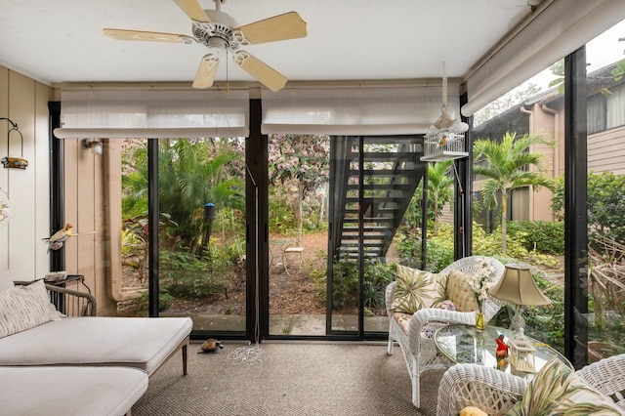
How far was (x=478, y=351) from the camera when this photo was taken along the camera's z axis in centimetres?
175

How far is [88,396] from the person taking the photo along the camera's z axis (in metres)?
1.42

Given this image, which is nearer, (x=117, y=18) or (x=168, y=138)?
(x=117, y=18)

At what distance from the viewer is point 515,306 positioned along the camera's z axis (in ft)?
5.59

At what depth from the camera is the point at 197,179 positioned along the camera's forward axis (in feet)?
10.3

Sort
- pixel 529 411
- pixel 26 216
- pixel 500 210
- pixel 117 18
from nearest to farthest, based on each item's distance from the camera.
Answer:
pixel 529 411
pixel 117 18
pixel 500 210
pixel 26 216

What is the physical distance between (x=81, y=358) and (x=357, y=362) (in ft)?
6.50

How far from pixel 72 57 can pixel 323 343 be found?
3.32m

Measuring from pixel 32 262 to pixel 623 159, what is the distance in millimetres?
4477

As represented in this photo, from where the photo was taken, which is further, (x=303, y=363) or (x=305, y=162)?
(x=305, y=162)

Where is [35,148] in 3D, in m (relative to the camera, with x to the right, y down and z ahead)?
(-2.69, -0.57, 2.98)

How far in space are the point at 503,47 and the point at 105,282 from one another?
4.27 meters

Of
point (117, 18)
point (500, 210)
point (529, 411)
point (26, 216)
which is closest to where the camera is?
point (529, 411)

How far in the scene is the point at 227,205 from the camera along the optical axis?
3125 millimetres

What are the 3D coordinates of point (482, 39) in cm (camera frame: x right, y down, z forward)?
(124, -122, 223)

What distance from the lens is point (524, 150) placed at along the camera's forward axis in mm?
2150

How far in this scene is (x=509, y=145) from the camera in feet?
7.48

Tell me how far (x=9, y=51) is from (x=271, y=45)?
2.09m

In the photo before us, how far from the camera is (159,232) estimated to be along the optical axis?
3.18 meters

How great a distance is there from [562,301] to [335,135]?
6.96 feet

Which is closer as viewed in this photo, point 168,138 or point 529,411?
point 529,411

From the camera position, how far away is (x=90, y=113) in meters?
2.99

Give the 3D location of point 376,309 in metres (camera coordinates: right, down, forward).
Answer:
(0.65, 1.02, 3.11)
